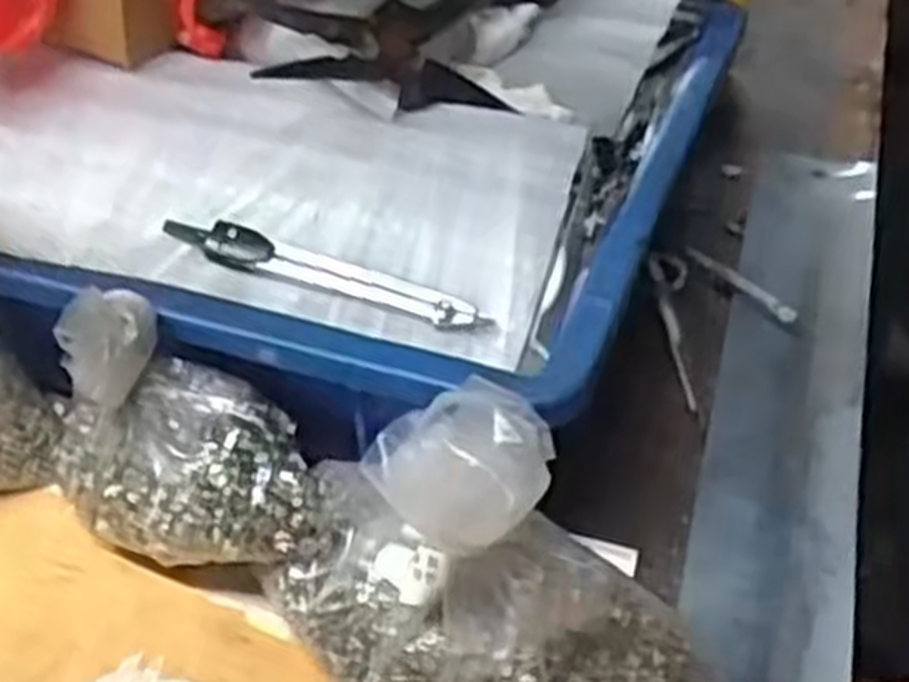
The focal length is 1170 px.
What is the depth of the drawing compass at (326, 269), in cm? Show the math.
Edges: (163, 223), (476, 327)
True span ≈ 11.1 cm
Apparent span = sqrt((476 - 163)^2 + (327 - 223)^2) = 330 px
Depth = focal length * true span / apparent span = 1170 * 11.1 / 330 = 39.4 cm
